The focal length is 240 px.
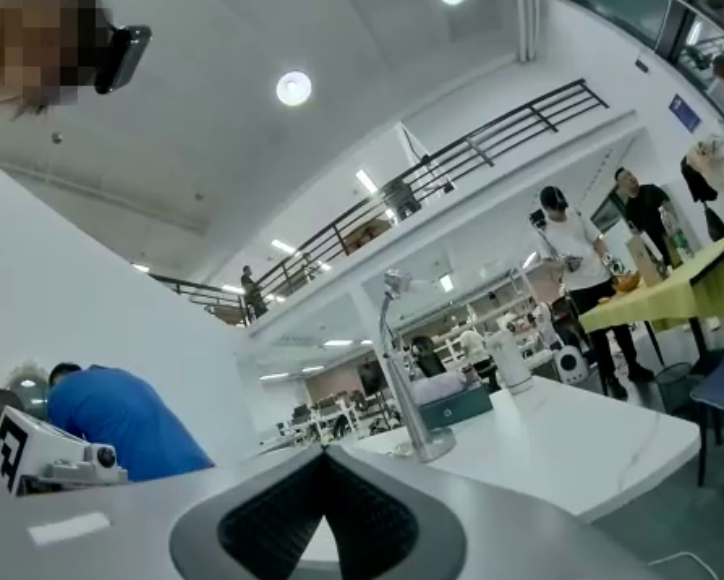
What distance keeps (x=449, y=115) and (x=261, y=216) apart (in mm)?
4320

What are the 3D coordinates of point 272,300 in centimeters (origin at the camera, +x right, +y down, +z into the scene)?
(-184.7, 19.3, 487.6)

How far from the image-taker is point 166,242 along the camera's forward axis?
5122 mm

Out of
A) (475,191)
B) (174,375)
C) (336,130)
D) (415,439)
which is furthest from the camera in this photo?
(336,130)

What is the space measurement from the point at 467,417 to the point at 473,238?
12.296 ft

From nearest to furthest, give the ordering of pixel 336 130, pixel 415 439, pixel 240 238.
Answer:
pixel 415 439 < pixel 336 130 < pixel 240 238

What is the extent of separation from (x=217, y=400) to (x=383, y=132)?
197.02 inches

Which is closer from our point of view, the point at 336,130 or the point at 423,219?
the point at 423,219

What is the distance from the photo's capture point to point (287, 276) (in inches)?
180.19

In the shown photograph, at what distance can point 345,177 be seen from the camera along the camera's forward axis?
5597mm

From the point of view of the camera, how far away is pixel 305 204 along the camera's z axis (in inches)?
228.26

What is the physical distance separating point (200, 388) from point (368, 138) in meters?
4.834

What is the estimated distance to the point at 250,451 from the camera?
1.710 m

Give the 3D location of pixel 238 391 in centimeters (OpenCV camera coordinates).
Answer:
(-117.0, 95.2, 202.0)

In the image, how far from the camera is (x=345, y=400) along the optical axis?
6886 mm

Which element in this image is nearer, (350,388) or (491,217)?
(491,217)

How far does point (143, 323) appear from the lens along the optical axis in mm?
1505

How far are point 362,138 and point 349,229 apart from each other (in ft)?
5.911

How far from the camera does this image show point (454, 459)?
0.387 m

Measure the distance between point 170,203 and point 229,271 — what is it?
250.3cm

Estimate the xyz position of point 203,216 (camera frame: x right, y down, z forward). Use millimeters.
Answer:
(-3735, -1886, 5145)

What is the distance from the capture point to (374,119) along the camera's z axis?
4.252m

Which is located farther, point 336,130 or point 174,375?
point 336,130
